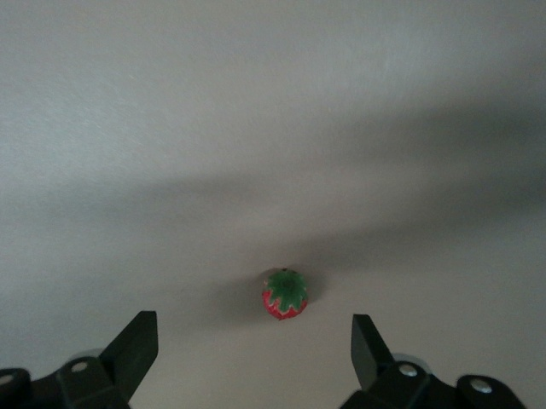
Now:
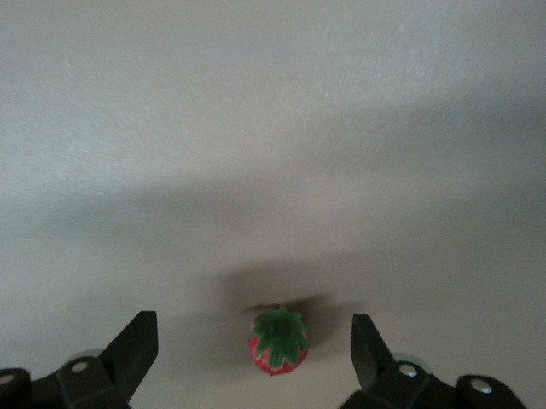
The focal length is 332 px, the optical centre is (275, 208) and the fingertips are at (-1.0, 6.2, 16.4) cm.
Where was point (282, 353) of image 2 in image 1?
[289, 301]
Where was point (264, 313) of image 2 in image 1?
[275, 273]
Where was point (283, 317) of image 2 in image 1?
[290, 276]
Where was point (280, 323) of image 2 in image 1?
[287, 280]
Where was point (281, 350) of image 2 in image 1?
[288, 299]
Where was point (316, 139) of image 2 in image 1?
[318, 143]
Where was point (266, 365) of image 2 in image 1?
[277, 310]
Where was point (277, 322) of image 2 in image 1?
[285, 280]
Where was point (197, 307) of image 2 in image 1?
[208, 274]
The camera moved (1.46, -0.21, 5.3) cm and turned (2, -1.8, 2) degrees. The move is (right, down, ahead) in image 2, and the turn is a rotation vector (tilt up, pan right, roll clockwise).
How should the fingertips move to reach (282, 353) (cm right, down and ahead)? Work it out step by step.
Match in image 1: (289, 301)
Lens distortion: small
Without the rotation = (289, 301) rotated by (-2, 1.8, -2) degrees = (303, 313)
Disparity in y = 313 - 353 = -40 px
Pixels from centre = 313 - 208 = 105 px
Depth = (focal length * move down - pixels from centre * move ahead) / disparity = (332 * (-0.21) - 105 * 5.3) / (-40) = (-69.72 - 556.5) / (-40) = -626.22 / (-40) = 15.7 cm
Right of the camera = (x - centre x) * depth / focal length = (282 - 275) * 15.7 / 332 = 0.3 cm
Down from the camera = (y - centre y) * depth / focal length = (353 - 208) * 15.7 / 332 = 6.9 cm
Offset = (right, down, depth) - fingertips = (0.3, 6.9, 15.7) - (-1.0, 6.2, 16.4) = (1.3, 0.7, -0.7) cm
Would closing now pinch that exact spot? yes
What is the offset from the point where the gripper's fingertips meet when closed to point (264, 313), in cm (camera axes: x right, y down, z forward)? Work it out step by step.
Match in image 1: (275, 273)
Lens distortion: small
Without the rotation = (275, 273) rotated by (-2, 1.8, -2) degrees = (288, 285)
Disparity in y = 285 - 313 = -28 px
Pixels from centre = 285 - 208 = 77 px
Depth = (focal length * move down - pixels from centre * move ahead) / disparity = (332 * (-0.21) - 77 * 5.3) / (-28) = (-69.72 - 408.1) / (-28) = -477.82 / (-28) = 17.1 cm
Right of the camera = (x - centre x) * depth / focal length = (264 - 275) * 17.1 / 332 = -0.6 cm
Down from the camera = (y - centre y) * depth / focal length = (313 - 208) * 17.1 / 332 = 5.4 cm
Offset = (right, down, depth) - fingertips = (-0.6, 5.4, 17.1) - (-1.0, 6.2, 16.4) = (0.4, -0.8, 0.7) cm
Would closing now pinch that exact spot? maybe
